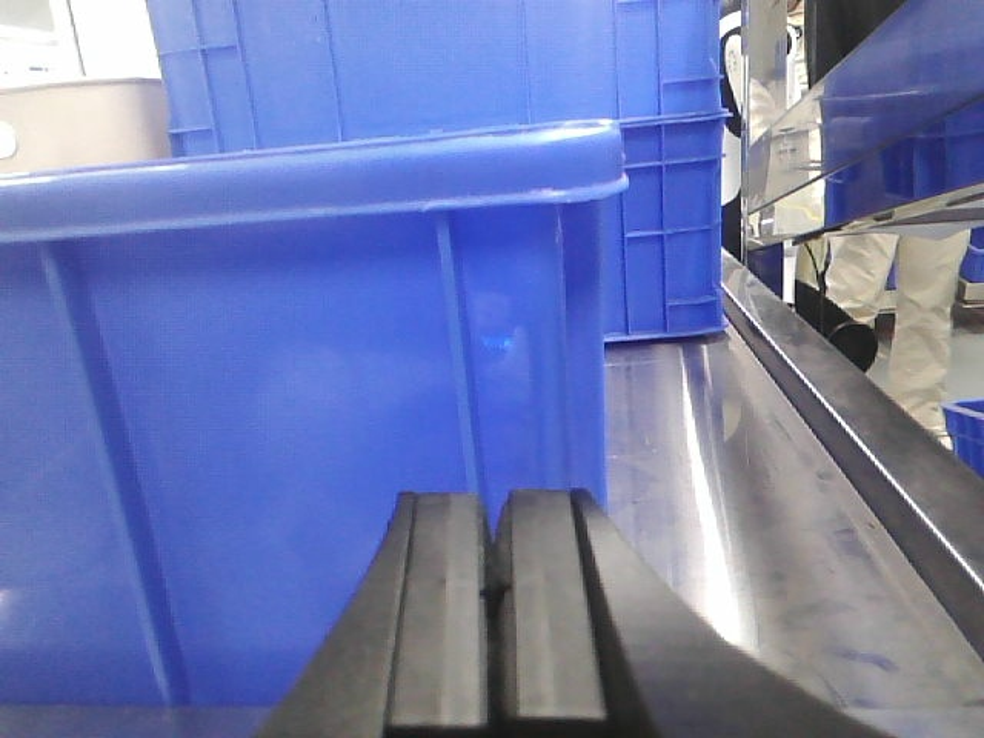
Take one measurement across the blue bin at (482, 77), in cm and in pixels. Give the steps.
True size ~ 40.3 cm
Edges: (165, 77), (718, 77)
Size in the image = 718 - 165 = 553 px
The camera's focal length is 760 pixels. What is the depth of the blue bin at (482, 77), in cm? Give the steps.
Depth = focal length * true size / size in the image = 760 * 40.3 / 553 = 55.4 cm
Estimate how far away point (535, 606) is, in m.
0.083
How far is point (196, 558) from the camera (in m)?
0.222
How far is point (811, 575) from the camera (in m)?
0.287
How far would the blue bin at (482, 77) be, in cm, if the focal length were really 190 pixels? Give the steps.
Depth = focal length * true size / size in the image = 190 * 40.3 / 553 = 13.8 cm
